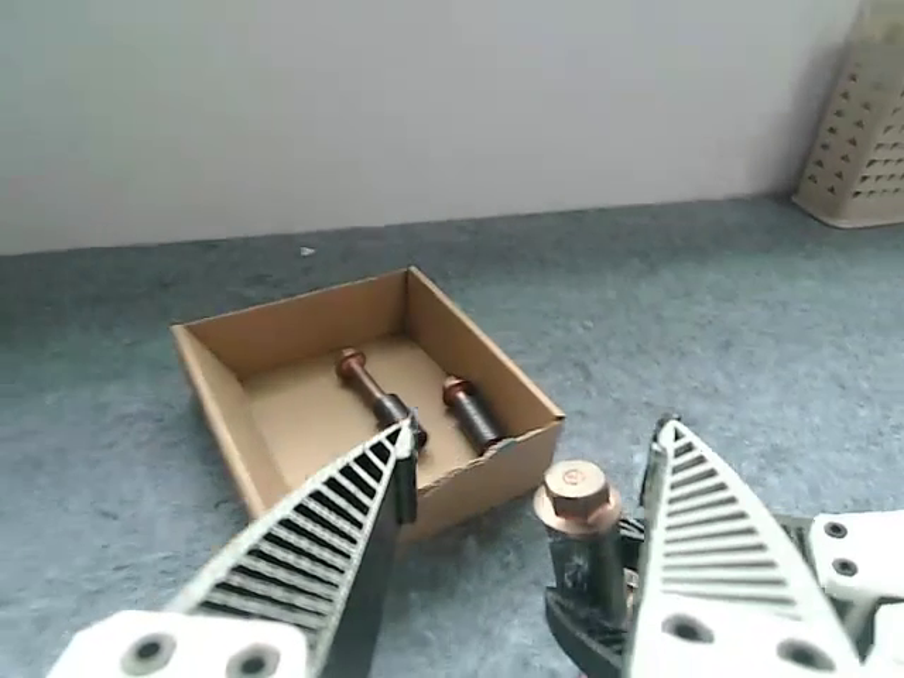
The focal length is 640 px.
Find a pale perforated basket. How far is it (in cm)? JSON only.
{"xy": [862, 127], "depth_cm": 55.8}
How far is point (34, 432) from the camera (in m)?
0.346
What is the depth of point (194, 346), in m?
0.333
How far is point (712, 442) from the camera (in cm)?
38.0
